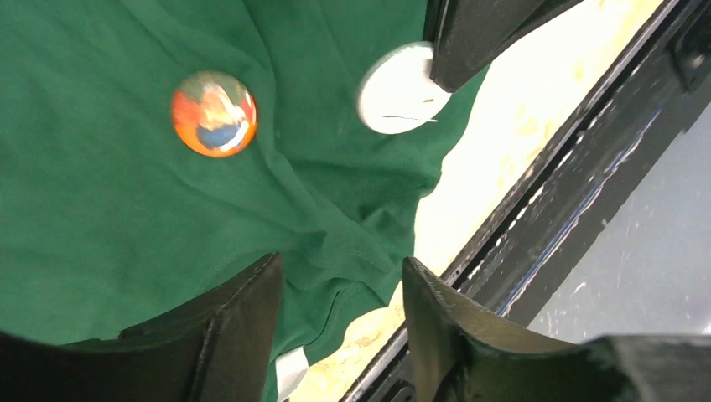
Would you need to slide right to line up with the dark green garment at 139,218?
no
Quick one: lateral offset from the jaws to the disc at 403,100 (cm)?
right by 2.4 centimetres
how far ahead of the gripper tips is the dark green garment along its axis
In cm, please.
4.3 centimetres
